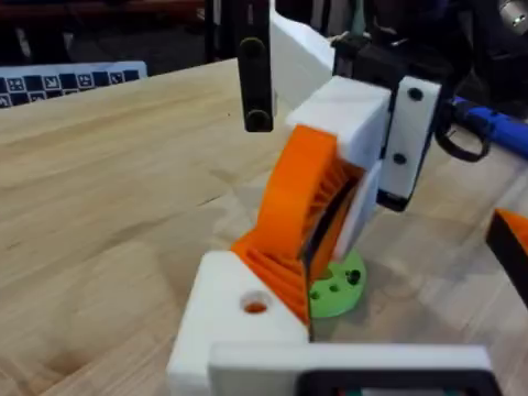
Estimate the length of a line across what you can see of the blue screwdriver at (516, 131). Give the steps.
Physical span ≈ 4.6 cm
Opposite edges: (510, 149), (521, 121)
Span in pixels = √((521 − 510)² + (149 − 121)²) = 30 px
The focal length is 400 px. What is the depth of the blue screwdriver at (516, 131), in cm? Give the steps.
Distance from the camera = focal length × physical span ÷ span in pixels = 400 × 4.6 ÷ 30 = 61.3 cm
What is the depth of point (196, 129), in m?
0.551
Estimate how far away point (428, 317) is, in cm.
35.4
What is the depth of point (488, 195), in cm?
52.4
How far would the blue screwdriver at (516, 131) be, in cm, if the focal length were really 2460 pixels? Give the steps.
Distance from the camera = focal length × physical span ÷ span in pixels = 2460 × 4.6 ÷ 30 = 377.2 cm
